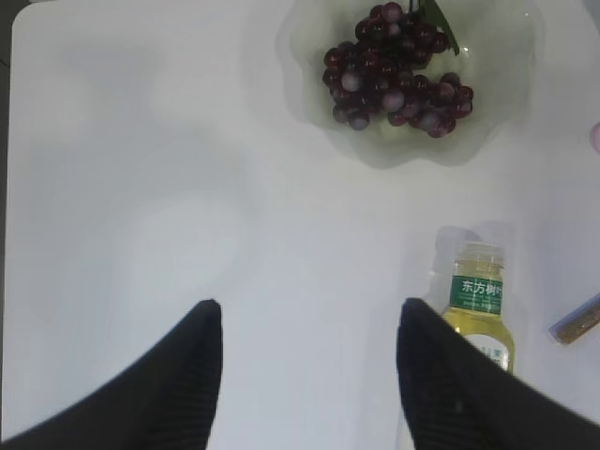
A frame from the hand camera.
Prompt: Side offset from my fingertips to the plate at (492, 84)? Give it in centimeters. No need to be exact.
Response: About 18 centimeters to the right, I think.

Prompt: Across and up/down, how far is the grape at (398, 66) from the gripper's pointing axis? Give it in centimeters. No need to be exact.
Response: To line the gripper up with the grape at (398, 66) in its own frame, it should move 8 centimeters to the right and 4 centimeters up.

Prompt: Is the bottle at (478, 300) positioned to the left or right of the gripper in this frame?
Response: Pretty sure it's right.

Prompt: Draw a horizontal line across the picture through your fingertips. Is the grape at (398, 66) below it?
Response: No.

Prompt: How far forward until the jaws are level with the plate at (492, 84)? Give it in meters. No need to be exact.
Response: Something like 0.37 meters.

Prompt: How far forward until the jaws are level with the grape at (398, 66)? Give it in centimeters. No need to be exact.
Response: 32 centimeters along the approach axis.

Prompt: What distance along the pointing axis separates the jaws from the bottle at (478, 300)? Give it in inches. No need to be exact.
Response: Something like 9 inches.

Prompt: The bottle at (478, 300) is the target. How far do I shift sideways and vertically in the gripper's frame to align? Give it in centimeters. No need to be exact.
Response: Move the gripper 14 centimeters to the right and 13 centimeters down.

